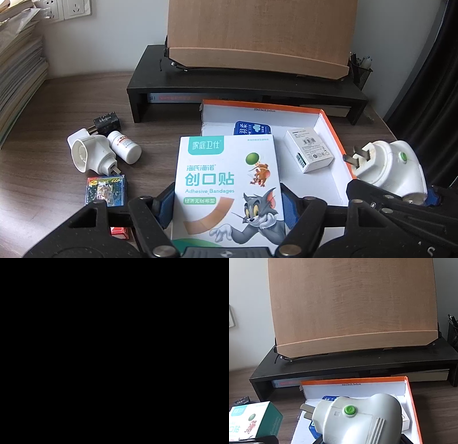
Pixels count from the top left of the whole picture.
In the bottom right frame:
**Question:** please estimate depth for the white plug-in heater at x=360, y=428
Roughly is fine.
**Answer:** 10cm.

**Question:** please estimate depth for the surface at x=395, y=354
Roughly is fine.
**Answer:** 40cm.

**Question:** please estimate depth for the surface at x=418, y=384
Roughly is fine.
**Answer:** 42cm.

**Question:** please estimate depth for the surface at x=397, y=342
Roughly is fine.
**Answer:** 41cm.

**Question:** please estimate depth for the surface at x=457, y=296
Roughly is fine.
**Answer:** 50cm.

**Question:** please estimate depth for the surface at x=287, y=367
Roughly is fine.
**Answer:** 42cm.

